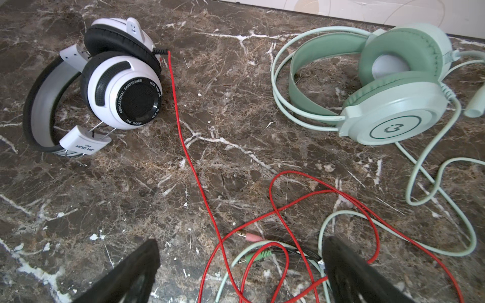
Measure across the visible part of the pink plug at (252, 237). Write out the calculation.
Real span: about 3.4 cm
Edge pixels: (236, 234), (262, 240)
Span in pixels = sqrt((262 - 236)^2 + (240 - 234)^2) = 27 px
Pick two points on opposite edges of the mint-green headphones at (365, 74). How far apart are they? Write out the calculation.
Real span: about 17.4 cm
Edge pixels: (364, 30), (368, 144)
Span in pixels = sqrt((368 - 364)^2 + (144 - 30)^2) = 114 px
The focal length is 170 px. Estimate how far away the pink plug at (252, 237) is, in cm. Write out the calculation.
Distance from the camera = focal length * real span / span in pixels = 170 * 3.4 / 27 = 21.4 cm
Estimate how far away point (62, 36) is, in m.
0.367
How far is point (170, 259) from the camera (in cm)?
22.1
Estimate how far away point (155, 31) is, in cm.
36.4
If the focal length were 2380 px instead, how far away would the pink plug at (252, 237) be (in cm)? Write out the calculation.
Distance from the camera = focal length * real span / span in pixels = 2380 * 3.4 / 27 = 299.7 cm
